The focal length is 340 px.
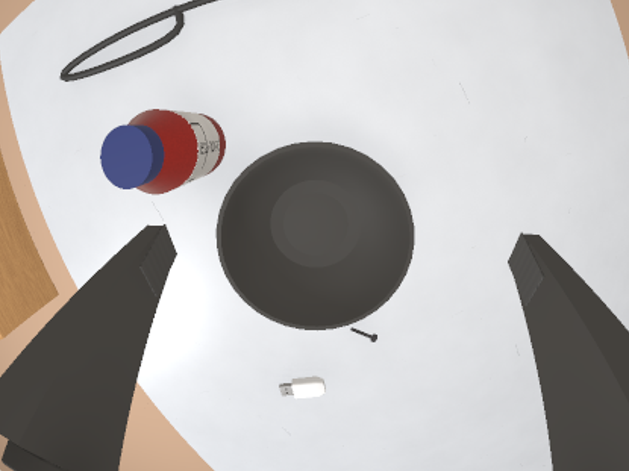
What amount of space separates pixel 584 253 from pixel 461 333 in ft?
0.476

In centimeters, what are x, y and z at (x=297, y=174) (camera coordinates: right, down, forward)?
(-1.1, -4.1, 22.9)

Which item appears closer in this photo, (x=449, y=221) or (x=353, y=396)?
(x=449, y=221)

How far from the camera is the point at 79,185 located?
0.242 m

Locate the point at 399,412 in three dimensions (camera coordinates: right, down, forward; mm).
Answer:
(83, 180, 307)

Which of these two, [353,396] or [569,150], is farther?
[353,396]

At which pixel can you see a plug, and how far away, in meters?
(303, 386), 0.283 meters

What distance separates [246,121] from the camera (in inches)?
8.96

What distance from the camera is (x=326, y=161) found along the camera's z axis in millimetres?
216

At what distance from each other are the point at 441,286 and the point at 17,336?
2139 mm

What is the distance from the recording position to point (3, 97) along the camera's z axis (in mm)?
984

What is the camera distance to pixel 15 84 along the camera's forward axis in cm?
21.3

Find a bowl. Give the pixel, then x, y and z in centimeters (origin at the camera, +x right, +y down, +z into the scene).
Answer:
(316, 235), at (0.1, 0.0, 24.8)

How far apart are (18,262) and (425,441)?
1.549 meters

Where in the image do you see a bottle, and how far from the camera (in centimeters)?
[162,150], 15.0 centimeters

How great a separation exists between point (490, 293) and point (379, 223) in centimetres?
12.6

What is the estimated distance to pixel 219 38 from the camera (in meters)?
0.209

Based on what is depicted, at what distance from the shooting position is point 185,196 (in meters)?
0.244

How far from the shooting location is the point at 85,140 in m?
0.231
